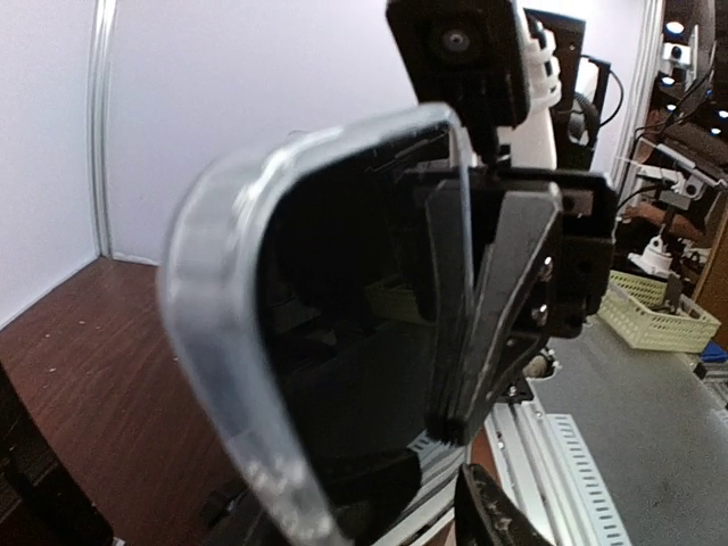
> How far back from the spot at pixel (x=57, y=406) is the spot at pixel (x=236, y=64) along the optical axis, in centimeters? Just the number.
25.1
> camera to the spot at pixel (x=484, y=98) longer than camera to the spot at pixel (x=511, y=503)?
yes
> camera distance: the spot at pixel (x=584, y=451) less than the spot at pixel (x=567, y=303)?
no
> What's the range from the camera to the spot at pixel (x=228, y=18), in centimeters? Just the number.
52.8
